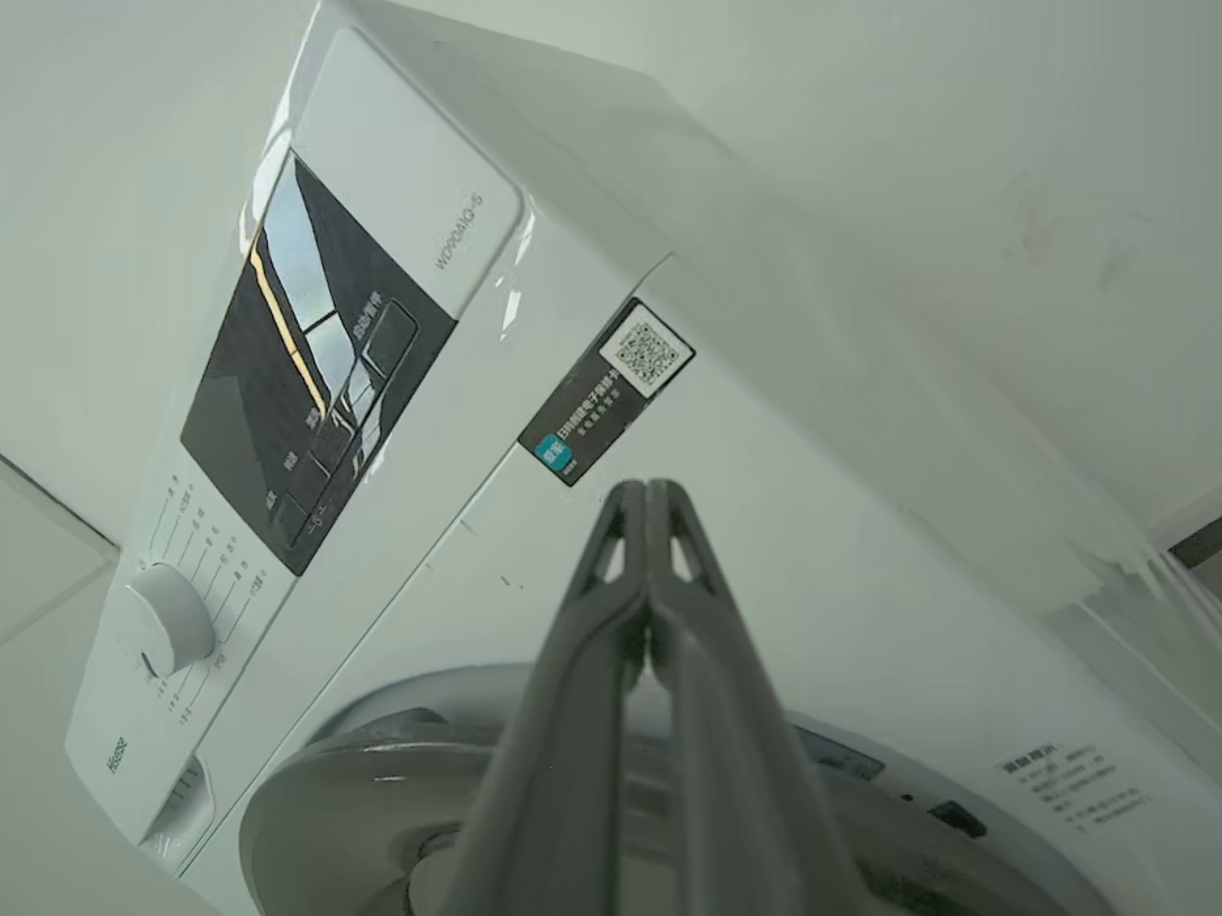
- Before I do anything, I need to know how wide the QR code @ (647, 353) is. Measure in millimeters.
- Roughly 21 millimeters
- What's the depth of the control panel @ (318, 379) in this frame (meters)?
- Roughly 0.235 meters
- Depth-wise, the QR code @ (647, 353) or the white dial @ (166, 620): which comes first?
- The QR code
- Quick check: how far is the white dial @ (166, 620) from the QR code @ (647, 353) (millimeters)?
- Roughly 279 millimeters
